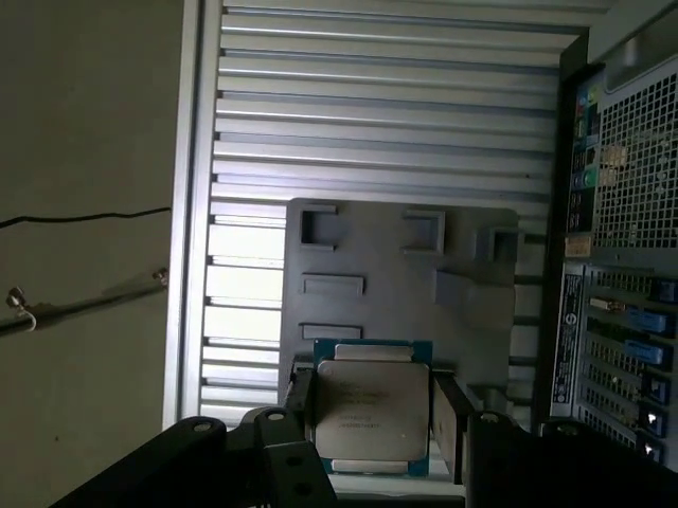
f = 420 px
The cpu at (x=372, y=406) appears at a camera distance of 16 cm.
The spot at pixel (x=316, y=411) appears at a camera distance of 16 cm.
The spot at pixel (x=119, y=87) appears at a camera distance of 122 cm.
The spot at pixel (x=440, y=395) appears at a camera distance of 15 cm.
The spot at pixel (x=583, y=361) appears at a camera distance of 37 cm.
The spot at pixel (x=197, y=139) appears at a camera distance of 40 cm.
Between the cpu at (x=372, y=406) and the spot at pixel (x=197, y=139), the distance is 34 cm.
